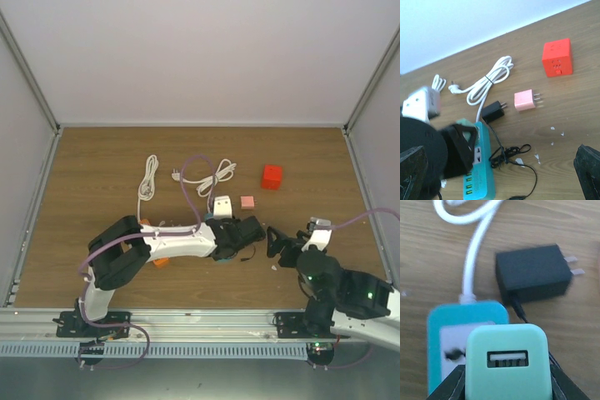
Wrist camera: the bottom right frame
| range to the spot at column 428, row 241 | 19.7 centimetres |
| range to the small black adapter at column 534, row 273 | 16.0 centimetres |
| range to the teal power strip at column 449, row 327 | 14.2 centimetres |
| range to the mint-green USB charger at column 506, row 390 | 7.3 centimetres |
